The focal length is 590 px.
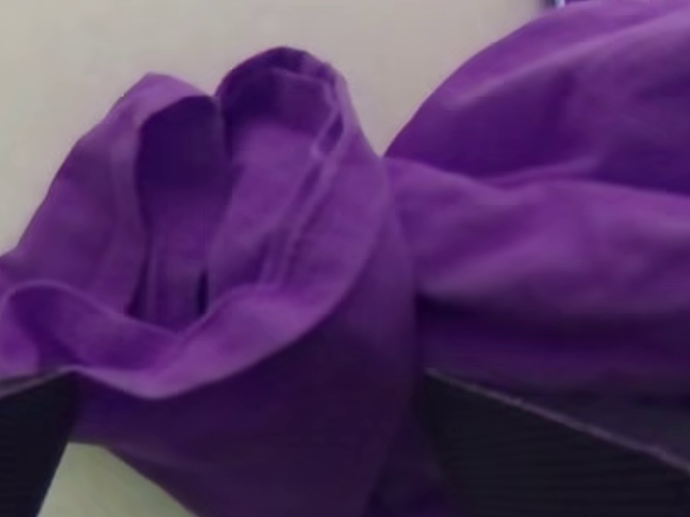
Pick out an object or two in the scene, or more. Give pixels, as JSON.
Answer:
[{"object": "shirt", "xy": [660, 248]}]

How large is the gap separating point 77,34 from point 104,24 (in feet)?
0.048

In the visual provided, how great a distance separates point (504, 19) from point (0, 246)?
368 mm

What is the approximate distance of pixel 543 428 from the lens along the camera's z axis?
0.072 metres

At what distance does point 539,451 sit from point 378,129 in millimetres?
258

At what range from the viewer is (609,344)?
96 mm

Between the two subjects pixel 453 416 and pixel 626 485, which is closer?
pixel 626 485

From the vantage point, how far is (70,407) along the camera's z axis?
0.308 feet

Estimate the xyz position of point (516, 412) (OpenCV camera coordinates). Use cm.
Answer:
(2.5, 2.2, 7.9)

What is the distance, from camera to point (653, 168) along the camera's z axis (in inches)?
4.17

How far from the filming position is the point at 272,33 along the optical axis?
0.290m

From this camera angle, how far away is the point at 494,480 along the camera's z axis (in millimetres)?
85

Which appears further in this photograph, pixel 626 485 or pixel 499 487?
pixel 499 487

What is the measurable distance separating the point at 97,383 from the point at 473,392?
0.064 metres

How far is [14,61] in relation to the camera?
0.218 m

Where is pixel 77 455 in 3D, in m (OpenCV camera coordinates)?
(-0.102, 0.079, 0.203)

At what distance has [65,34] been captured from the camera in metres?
0.232

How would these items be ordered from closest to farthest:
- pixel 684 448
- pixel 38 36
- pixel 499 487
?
1. pixel 684 448
2. pixel 499 487
3. pixel 38 36
